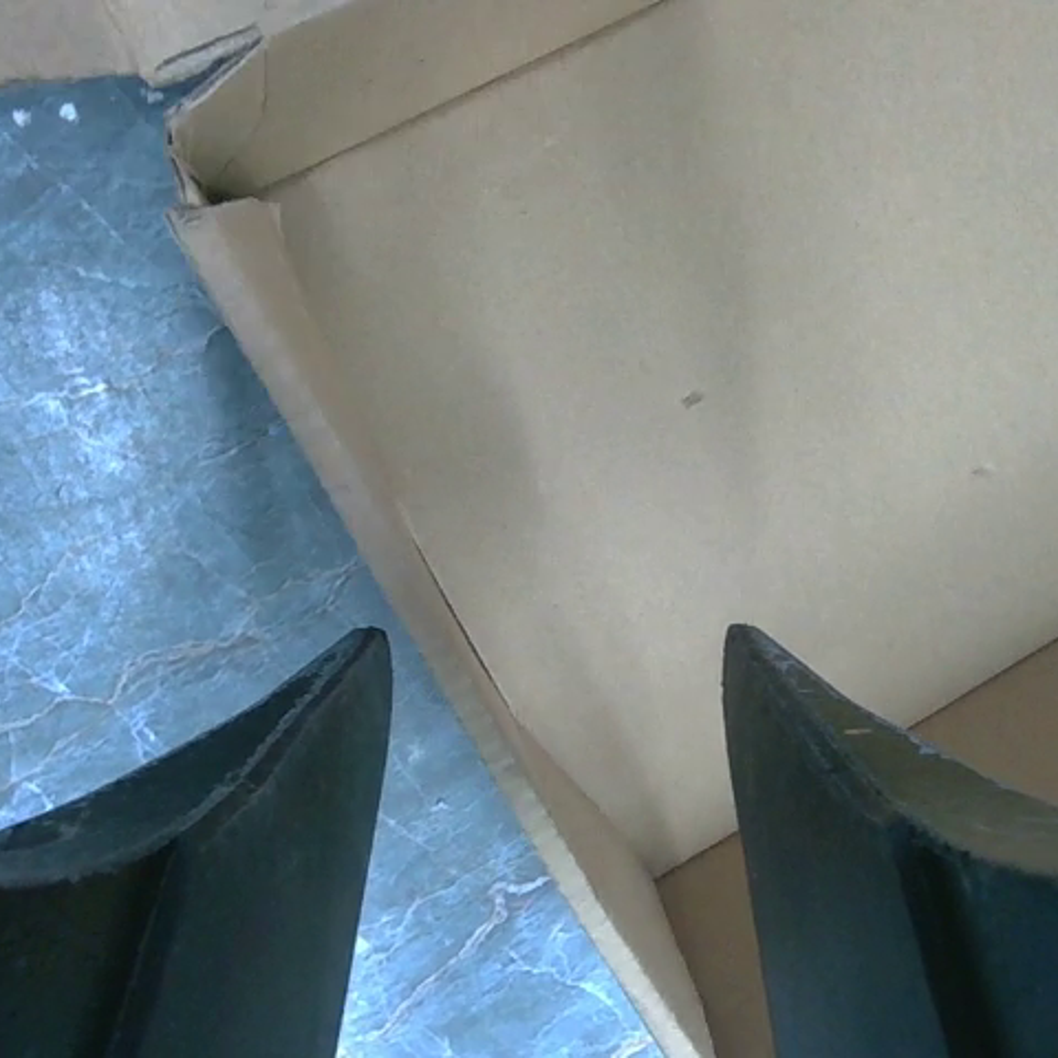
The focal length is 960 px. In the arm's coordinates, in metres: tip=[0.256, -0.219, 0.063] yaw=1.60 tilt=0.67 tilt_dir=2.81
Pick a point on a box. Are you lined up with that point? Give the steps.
Box: pixel (858, 325)
Spot straight below the gripper: (487, 557)
Error right in the picture ~ 0.084 m
Error up in the picture ~ 0.046 m
Picture right, in the arm's axes = (cos(yaw), sin(yaw)) = (cos(1.60), sin(1.60)) = (-0.029, 1.000)
Picture up, in the arm's axes = (-sin(yaw), cos(yaw)) = (-1.000, -0.029)
Move = error right * picture right + error up * picture up = 0.084 * (-0.029, 1.000) + 0.046 * (-1.000, -0.029) = (-0.048, 0.083) m
Goal = tip + move = (0.256, -0.219) + (-0.048, 0.083) = (0.208, -0.136) m
Length of the move = sqrt((-0.048)**2 + 0.083**2) = 0.096 m
Lined up (within 0.02 m)? 0.096 >= 0.02, so no
